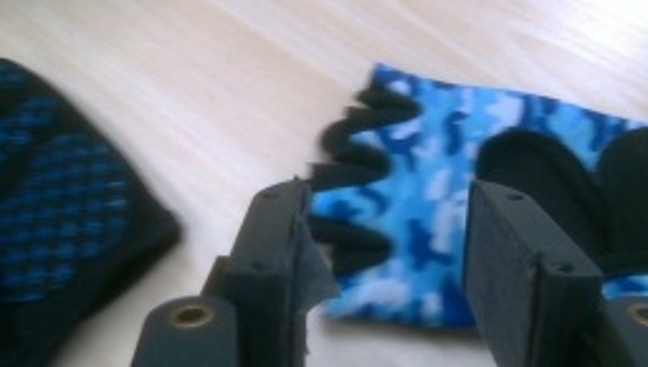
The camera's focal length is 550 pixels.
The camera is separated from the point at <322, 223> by 16 cm.
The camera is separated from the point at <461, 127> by 18 cm.
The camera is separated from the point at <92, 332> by 15 cm.
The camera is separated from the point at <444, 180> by 16 cm.
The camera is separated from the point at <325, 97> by 20 cm.
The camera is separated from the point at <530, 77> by 20 cm.
